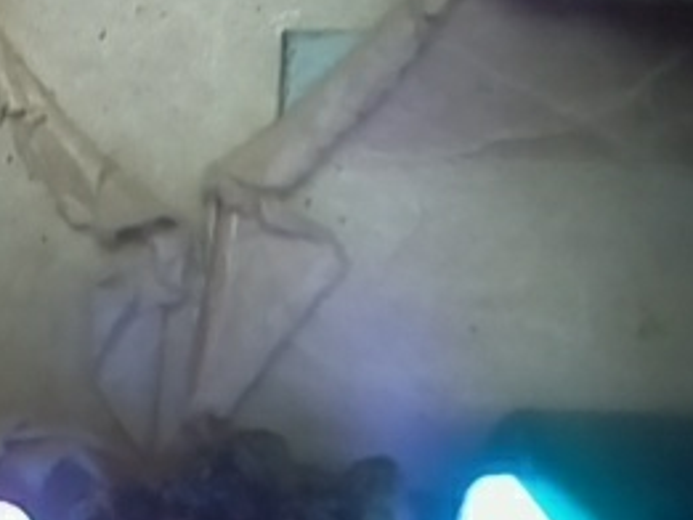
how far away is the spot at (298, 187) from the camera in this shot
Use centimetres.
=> 7.3 cm.
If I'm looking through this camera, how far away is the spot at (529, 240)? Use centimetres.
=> 7.6 cm.
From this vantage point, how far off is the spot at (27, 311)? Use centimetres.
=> 7.2 cm.
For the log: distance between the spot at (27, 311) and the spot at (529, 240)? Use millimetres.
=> 43 mm.
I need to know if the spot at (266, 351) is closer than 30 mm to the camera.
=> No.
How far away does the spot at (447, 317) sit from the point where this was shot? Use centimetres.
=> 7.5 cm.
